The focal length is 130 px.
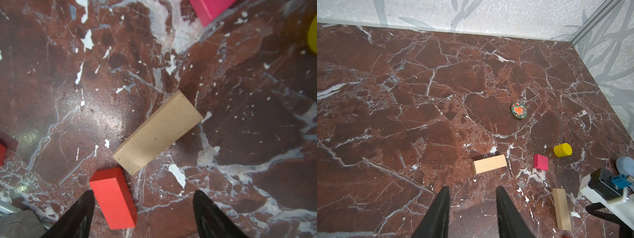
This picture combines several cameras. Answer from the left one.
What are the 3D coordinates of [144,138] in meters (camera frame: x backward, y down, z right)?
(-0.106, 0.015, -0.012)

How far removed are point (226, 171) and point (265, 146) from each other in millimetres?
36

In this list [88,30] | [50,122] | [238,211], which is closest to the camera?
[88,30]

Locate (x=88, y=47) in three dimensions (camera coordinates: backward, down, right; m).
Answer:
(-0.099, -0.052, -0.055)

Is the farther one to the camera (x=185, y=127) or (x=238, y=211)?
(x=238, y=211)

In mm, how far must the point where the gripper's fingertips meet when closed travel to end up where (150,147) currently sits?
34

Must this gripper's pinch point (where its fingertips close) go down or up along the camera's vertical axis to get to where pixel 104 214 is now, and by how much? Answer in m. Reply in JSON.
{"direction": "down", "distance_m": 0.042}

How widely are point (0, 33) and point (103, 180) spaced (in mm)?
145

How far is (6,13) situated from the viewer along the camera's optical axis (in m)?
0.09

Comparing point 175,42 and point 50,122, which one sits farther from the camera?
point 50,122

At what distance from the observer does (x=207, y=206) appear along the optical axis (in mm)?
79

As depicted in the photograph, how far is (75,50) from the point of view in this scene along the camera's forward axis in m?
0.10

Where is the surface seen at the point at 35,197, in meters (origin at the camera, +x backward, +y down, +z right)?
(-0.149, 0.092, -0.154)

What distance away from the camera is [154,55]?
0.331 feet

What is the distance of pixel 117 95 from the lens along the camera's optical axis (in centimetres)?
11.0

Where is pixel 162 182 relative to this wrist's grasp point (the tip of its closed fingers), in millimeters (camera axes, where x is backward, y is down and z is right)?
(-44, 9, 16)

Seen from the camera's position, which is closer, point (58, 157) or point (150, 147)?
point (150, 147)

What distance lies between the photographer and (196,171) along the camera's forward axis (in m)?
0.13

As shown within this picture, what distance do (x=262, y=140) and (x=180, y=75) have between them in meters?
0.08

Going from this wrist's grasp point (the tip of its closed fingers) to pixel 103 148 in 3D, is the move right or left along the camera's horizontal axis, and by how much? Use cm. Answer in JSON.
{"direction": "left", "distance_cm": 4.1}

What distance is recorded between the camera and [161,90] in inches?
4.28

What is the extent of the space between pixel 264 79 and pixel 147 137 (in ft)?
0.31

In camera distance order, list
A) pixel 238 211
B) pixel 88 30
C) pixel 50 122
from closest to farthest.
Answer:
pixel 88 30 < pixel 50 122 < pixel 238 211

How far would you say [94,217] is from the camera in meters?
0.16

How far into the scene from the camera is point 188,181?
0.442 ft

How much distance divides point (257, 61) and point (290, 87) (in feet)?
0.10

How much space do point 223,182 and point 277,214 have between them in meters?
0.06
